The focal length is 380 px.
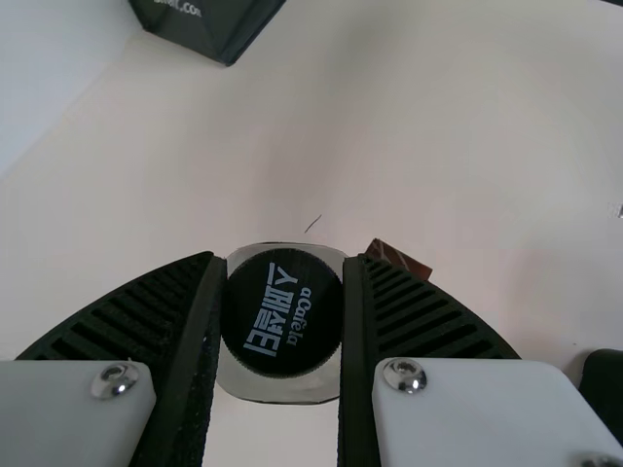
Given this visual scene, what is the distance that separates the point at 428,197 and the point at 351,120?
115 millimetres

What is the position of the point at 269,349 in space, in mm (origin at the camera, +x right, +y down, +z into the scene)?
(-12, 35, 107)

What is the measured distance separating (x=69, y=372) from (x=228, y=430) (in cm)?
27.8

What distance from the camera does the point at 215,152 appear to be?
1.302ft

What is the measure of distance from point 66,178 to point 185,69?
178 mm

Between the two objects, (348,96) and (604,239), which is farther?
(348,96)

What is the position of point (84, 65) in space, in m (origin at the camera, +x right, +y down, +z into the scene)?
(-0.257, -0.184, 0.425)

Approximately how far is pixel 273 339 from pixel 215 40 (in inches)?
15.58

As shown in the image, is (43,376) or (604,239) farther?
(604,239)

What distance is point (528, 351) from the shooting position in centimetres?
31.1

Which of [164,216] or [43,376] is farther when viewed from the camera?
[164,216]

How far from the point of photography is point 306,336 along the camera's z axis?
109mm

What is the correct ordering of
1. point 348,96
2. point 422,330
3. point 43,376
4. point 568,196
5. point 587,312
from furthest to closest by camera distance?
point 348,96 → point 568,196 → point 587,312 → point 422,330 → point 43,376

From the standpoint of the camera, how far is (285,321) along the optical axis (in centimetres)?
11.0

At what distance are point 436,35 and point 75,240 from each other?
44.7cm

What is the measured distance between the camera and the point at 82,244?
37.0cm

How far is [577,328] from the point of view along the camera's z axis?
1.033 feet

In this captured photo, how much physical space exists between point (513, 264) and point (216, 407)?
0.933 ft

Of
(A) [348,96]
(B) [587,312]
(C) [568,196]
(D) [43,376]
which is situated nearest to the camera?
(D) [43,376]

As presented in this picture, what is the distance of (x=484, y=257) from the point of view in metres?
0.340

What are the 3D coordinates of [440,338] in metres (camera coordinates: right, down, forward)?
(0.028, 0.024, 0.083)

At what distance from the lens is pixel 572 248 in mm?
338

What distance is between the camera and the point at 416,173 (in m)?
0.373
